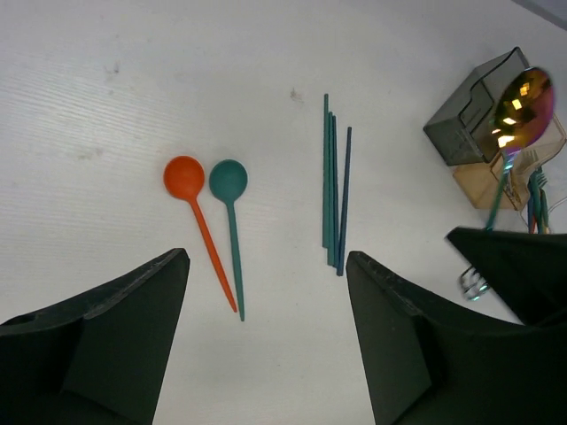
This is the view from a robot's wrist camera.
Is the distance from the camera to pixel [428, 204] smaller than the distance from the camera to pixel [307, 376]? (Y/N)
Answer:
N.
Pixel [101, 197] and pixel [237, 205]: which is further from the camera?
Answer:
Pixel [237, 205] is further.
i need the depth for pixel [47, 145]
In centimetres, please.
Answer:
That's 30.9cm.
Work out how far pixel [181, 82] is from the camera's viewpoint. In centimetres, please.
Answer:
I'd say 35.5cm.
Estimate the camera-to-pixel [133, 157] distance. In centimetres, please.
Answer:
33.7cm or so.
